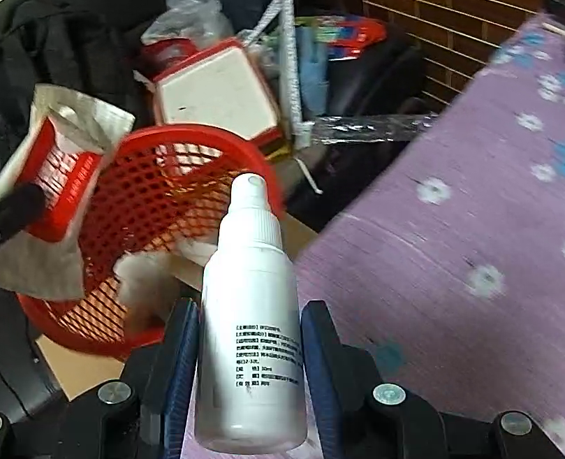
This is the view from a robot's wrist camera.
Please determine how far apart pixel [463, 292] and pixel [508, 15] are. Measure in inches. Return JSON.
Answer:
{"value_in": 29.5}
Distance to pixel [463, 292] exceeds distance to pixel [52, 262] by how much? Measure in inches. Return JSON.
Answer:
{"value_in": 2.2}
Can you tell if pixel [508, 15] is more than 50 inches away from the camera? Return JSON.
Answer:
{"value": false}
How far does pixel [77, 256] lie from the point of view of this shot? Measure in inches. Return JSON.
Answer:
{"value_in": 8.0}
